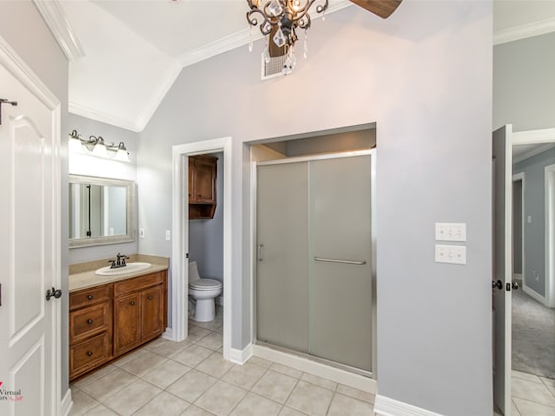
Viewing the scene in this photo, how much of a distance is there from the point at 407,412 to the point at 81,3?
3940mm

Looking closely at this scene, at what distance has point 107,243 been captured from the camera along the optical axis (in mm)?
2813

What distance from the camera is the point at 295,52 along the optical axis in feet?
7.01

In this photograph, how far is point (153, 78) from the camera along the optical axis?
2.81 m

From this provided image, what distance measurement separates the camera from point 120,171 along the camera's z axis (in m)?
2.95

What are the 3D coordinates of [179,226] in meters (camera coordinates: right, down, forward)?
(-1.10, 0.20, 2.79)

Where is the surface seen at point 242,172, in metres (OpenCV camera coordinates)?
(-0.34, -0.35, 2.43)

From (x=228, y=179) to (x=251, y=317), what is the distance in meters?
1.43

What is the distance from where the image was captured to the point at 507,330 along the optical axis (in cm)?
161

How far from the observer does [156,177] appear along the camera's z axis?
296 cm

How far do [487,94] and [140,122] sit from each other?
336cm

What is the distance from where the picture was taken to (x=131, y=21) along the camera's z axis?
86.7 inches

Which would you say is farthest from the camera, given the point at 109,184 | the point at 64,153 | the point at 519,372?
the point at 109,184

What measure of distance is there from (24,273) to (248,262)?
1.62 meters

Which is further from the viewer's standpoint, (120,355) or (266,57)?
(120,355)

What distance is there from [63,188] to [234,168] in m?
1.31

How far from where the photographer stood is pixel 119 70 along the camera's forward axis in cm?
256

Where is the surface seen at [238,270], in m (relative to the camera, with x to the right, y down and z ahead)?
(-0.38, 0.60, 2.42)

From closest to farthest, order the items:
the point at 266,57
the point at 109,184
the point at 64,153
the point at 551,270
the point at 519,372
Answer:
the point at 266,57 → the point at 64,153 → the point at 519,372 → the point at 109,184 → the point at 551,270

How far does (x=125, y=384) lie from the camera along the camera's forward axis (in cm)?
207

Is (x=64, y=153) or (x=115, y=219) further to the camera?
(x=115, y=219)

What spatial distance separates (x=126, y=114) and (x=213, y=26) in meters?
1.47
